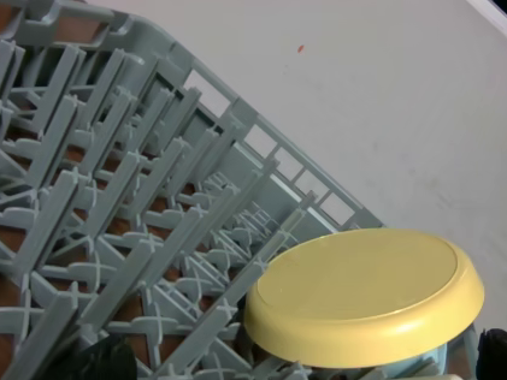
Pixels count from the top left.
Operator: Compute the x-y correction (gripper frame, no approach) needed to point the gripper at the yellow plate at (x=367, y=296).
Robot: right: 4.4 cm, down: 9.2 cm
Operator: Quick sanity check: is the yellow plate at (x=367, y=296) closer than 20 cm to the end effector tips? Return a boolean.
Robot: true
